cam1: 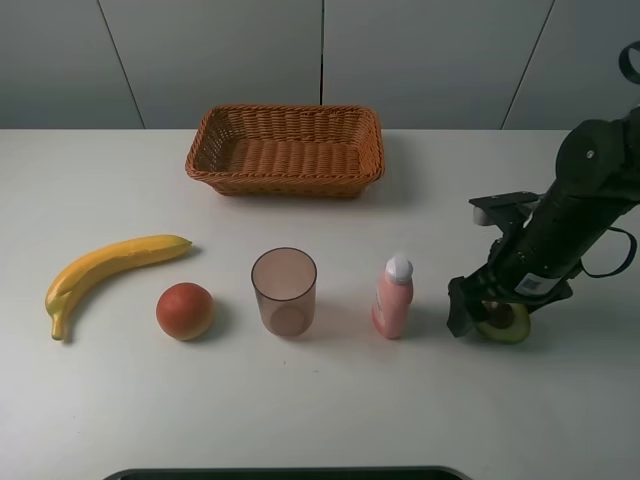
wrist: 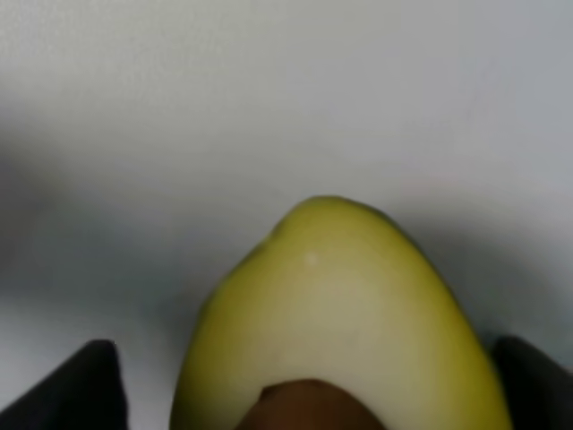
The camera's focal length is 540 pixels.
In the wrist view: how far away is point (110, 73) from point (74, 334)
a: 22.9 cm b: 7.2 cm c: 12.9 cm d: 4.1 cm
b
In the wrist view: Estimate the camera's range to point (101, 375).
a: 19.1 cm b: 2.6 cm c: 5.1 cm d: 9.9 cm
d
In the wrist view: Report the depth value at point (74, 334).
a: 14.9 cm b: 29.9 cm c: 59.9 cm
a
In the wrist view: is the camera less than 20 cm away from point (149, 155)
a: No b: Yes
b
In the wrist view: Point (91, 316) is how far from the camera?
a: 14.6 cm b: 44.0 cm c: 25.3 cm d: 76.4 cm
a
